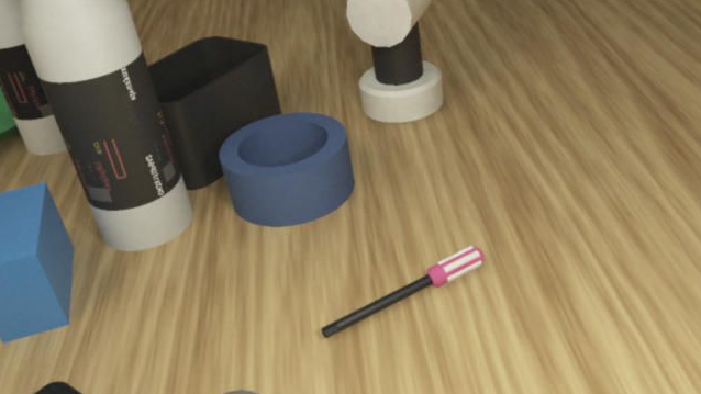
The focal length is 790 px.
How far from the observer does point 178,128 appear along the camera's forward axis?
683 mm

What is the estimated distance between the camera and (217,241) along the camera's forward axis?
2.108 feet

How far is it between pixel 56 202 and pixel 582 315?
479 millimetres

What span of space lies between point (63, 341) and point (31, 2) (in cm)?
23.4

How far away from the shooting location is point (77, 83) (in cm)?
56.9

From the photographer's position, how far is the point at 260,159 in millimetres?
704

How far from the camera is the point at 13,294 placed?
0.56 metres

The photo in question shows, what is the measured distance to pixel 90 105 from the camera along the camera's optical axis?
1.898ft

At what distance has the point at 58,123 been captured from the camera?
601 millimetres

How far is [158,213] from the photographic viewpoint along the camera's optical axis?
2.095ft

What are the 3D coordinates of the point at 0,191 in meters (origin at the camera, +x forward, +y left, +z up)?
(0.766, 0.328, 0.005)

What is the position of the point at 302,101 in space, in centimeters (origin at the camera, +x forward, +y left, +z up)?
(83.6, 5.0, 10.0)

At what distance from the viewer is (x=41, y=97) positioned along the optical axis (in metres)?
0.79

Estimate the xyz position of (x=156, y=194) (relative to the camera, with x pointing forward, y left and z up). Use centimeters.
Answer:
(63.1, 15.2, 0.2)
